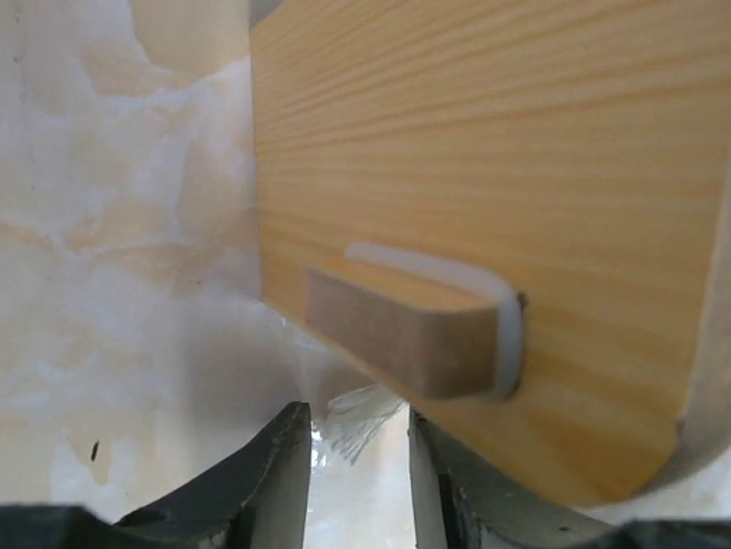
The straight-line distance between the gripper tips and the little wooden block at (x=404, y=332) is 9.6 cm.
